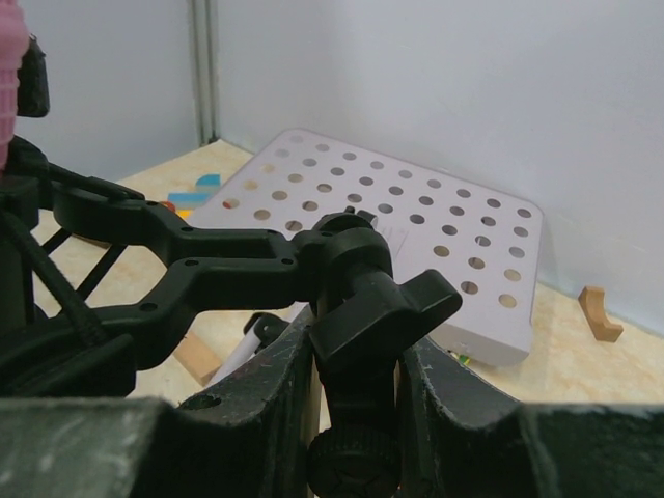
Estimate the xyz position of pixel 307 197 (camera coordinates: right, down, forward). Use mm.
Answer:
(-30, -66, 581)

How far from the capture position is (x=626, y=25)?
456 millimetres

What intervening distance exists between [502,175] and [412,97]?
6.67 inches

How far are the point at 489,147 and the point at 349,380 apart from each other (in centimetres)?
56.6

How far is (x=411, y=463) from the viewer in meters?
0.09

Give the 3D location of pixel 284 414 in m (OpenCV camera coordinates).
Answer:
(-0.008, 0.027, 0.074)

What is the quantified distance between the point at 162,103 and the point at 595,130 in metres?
0.66

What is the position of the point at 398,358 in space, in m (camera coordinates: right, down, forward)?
(0.016, 0.026, 0.106)

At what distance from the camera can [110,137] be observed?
2.350ft

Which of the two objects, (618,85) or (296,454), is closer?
(296,454)

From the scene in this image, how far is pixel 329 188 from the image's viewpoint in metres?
0.60

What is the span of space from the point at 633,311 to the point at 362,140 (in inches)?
18.33

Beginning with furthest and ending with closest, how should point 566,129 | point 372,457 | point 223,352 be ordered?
point 566,129 → point 223,352 → point 372,457

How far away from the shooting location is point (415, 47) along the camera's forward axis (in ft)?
1.95

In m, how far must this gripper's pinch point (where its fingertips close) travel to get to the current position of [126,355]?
0.07

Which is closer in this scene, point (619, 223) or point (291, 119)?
point (619, 223)

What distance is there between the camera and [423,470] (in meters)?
0.07

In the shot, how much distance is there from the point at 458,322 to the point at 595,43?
0.35m

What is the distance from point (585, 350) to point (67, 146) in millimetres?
745

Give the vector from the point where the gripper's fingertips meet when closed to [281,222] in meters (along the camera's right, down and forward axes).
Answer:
(-0.068, -0.053, 0.394)

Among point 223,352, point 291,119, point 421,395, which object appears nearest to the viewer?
point 421,395

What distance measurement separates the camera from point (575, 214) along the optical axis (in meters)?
0.58

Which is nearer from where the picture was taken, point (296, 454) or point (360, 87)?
point (296, 454)

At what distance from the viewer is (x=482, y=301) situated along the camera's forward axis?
47.1cm

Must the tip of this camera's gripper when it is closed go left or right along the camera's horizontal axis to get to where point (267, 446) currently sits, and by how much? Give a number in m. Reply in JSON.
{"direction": "left", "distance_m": 0.018}

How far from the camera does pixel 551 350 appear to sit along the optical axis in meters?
0.51

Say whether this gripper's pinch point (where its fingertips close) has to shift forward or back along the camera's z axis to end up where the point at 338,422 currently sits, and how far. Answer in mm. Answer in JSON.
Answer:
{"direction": "back", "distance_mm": 41}
